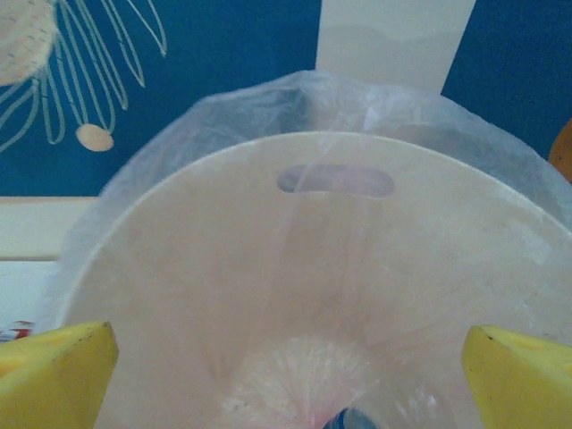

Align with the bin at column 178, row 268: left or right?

I'm going with left.

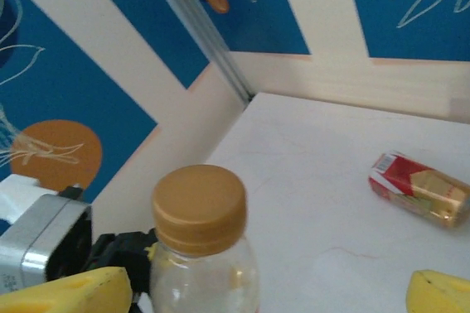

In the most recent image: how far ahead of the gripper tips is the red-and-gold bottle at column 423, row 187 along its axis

0.327 meters in the pointing direction.

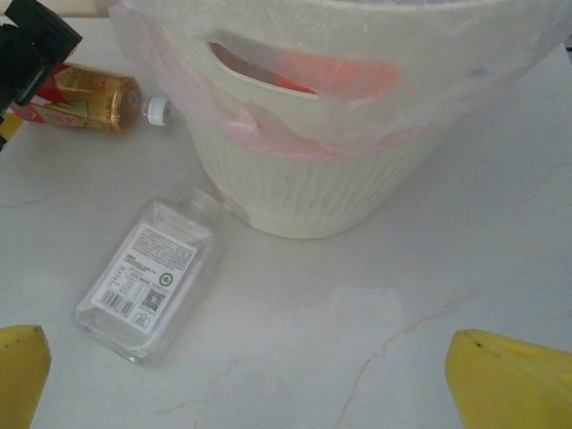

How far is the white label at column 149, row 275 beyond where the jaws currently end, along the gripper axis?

The white label at column 149, row 275 is 0.221 meters ahead.

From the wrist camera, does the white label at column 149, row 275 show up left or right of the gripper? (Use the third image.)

I'd say left.

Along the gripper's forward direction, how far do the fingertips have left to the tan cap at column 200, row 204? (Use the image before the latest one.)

0.041 meters along the approach axis.

